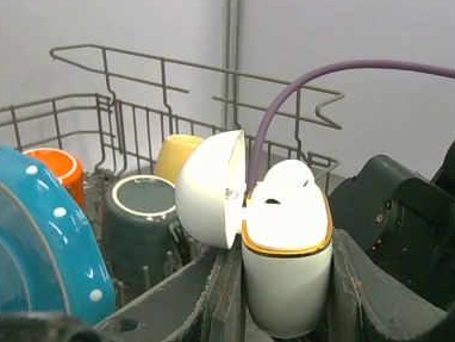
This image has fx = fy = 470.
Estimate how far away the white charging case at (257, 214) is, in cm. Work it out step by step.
True span ≈ 5.1 cm
Opposite edges: (203, 141), (325, 304)
Span in the image = √((325 - 203)² + (304 - 141)²) = 204 px
Depth = focal length · true span / span in the image = 470 · 5.1 / 204 = 11.8 cm
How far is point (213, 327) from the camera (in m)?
0.08
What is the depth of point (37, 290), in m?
0.30
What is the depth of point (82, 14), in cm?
69.3
